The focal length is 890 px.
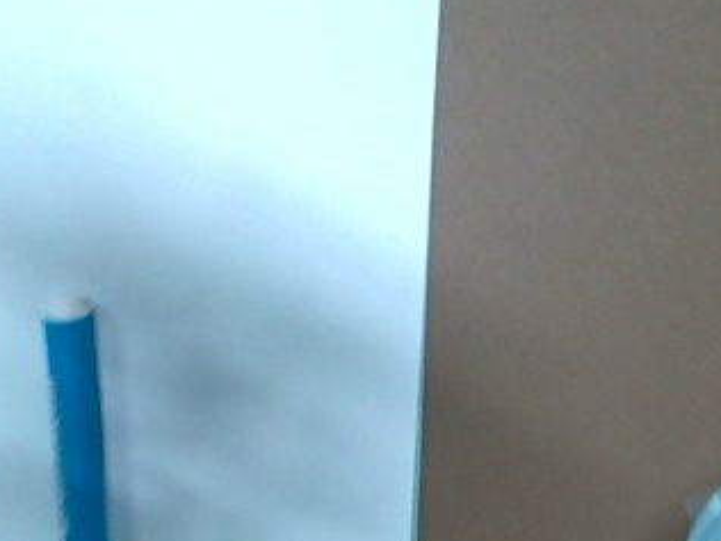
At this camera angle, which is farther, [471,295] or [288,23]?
[471,295]

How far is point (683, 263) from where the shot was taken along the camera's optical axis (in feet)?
1.025

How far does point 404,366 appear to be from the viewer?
0.988 ft

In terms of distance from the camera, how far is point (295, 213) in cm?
28.8

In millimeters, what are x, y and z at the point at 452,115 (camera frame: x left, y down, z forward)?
(-29, -50, 293)

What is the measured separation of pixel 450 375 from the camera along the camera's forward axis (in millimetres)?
306

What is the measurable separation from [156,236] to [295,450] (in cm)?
8.7

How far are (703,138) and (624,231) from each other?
3.9 cm

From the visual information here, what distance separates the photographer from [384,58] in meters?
0.286

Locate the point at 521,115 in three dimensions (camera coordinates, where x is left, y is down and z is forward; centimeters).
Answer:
(-5.1, -5.0, 29.7)

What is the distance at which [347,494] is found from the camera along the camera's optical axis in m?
0.304

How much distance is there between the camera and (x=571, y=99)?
0.979ft

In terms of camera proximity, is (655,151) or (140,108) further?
(655,151)

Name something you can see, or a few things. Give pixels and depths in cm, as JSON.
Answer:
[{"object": "marker", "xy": [76, 464], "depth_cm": 27.5}]

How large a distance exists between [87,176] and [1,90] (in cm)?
3.8

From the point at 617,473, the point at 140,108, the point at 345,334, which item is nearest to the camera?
the point at 140,108

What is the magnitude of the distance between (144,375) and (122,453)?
0.028 metres

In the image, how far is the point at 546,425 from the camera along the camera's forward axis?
31.4cm
